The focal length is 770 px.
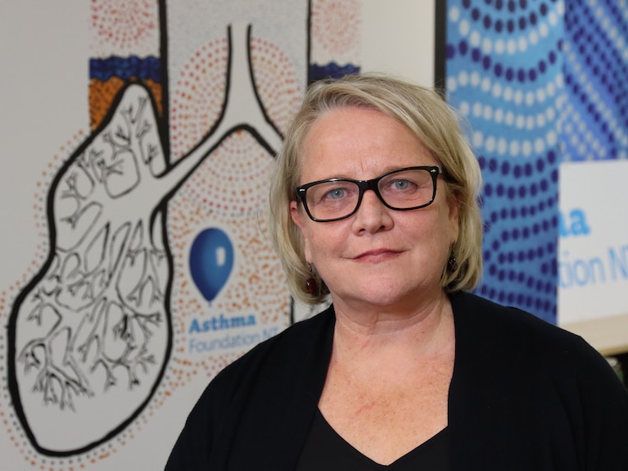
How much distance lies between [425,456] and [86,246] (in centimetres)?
122

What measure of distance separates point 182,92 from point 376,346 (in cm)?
115

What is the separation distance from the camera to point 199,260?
2.36m

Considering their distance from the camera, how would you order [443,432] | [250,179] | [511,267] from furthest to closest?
[511,267]
[250,179]
[443,432]

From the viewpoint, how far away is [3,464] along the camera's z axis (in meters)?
2.05

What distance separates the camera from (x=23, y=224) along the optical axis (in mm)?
2025

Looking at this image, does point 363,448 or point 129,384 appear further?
point 129,384

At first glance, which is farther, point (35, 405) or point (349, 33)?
point (349, 33)

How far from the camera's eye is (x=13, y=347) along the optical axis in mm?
2034

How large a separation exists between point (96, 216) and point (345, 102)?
953 mm

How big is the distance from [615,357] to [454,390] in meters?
2.63

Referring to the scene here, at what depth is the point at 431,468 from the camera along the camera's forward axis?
1287mm

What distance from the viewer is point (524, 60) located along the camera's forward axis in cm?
325

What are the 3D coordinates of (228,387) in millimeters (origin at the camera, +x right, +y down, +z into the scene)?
(-170, 303, 1533)

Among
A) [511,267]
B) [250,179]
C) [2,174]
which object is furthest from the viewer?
[511,267]

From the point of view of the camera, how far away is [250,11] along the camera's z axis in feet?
7.86

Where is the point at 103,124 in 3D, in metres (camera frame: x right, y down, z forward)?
(-0.59, -0.31, 2.14)

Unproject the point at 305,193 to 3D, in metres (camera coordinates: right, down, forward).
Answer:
(-0.02, -0.08, 1.47)

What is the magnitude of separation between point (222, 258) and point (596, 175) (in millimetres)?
2338

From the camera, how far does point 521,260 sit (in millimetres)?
3360

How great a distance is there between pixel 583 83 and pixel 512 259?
120 centimetres

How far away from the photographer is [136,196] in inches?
87.4

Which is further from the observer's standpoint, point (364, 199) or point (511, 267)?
point (511, 267)
